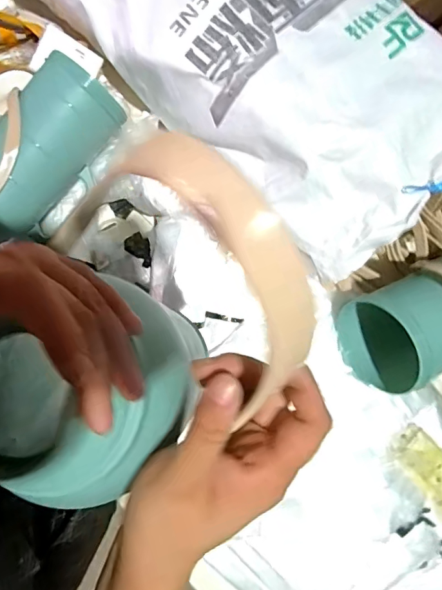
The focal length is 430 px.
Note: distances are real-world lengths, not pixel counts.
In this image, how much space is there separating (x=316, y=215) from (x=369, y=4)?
340 millimetres

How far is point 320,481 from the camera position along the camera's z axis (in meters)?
0.753

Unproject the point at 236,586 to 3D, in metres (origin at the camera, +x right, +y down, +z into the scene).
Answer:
(0.012, 0.484, 0.784)

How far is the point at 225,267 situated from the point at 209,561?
1.639 feet

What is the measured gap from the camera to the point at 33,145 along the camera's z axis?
25.31 inches

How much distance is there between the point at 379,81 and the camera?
66.8 cm

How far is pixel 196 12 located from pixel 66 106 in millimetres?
252

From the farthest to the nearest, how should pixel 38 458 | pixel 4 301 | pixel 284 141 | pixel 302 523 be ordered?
pixel 302 523, pixel 284 141, pixel 38 458, pixel 4 301

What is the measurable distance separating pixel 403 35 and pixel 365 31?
0.208 ft

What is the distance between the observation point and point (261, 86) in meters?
0.635

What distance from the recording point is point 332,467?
751mm

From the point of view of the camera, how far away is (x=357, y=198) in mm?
667

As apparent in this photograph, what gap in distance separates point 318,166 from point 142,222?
37.6cm

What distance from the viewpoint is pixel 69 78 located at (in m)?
0.631

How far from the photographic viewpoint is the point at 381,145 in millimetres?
637

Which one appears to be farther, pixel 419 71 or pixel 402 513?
pixel 402 513

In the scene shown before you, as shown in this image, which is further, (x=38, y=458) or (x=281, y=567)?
(x=281, y=567)

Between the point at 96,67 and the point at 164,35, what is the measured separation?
215mm

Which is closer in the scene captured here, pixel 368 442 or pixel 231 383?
pixel 231 383

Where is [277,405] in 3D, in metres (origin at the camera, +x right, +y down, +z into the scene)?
(0.028, 0.060, 0.257)

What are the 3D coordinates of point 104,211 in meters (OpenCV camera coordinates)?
(-0.247, -0.175, 0.849)

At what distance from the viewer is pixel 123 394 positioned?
0.211m

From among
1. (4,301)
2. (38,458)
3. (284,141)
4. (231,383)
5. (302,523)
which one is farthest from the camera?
(302,523)
